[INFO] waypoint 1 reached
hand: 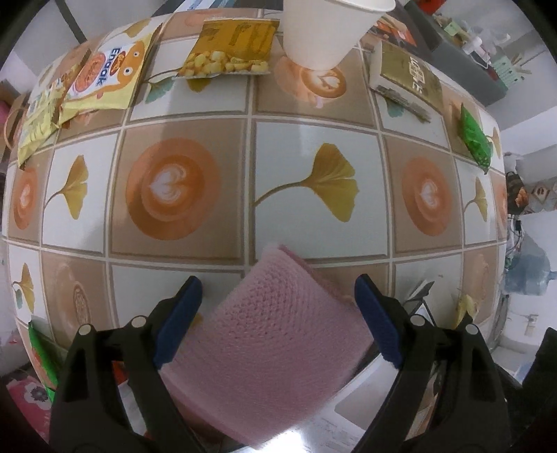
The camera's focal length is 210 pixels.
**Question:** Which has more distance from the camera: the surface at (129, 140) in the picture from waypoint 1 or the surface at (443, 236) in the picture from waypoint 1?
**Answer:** the surface at (443, 236) in the picture from waypoint 1

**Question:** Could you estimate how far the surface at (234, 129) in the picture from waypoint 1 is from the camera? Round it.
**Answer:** approx. 0.13 m

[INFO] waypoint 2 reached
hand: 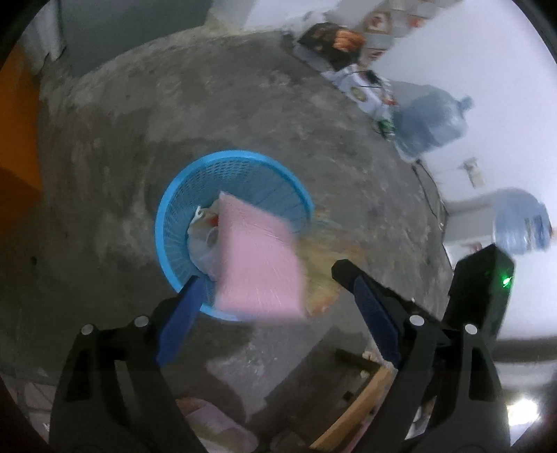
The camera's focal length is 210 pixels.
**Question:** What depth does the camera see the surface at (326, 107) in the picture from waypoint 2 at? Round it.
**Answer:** approx. 0.73 m

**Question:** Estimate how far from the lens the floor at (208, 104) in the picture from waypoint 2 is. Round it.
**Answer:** approx. 0.53 m

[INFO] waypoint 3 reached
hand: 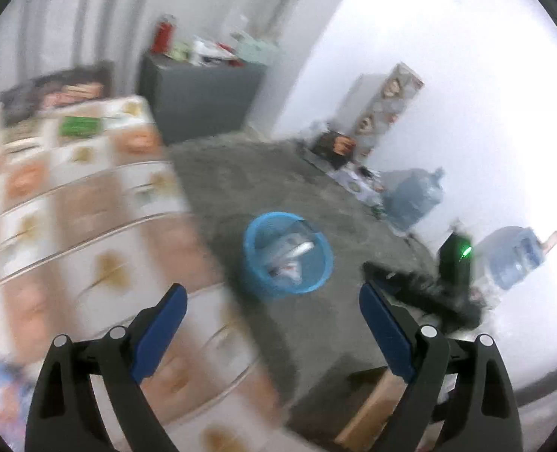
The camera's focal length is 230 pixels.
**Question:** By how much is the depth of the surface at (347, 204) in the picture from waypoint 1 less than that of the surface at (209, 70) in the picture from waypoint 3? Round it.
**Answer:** 0.62 m

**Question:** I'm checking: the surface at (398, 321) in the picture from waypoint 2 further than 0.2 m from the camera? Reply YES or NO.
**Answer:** NO

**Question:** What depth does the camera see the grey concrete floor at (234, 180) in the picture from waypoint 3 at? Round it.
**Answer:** approx. 1.00 m

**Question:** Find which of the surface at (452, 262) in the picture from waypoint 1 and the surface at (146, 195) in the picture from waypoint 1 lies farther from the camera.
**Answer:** the surface at (452, 262) in the picture from waypoint 1

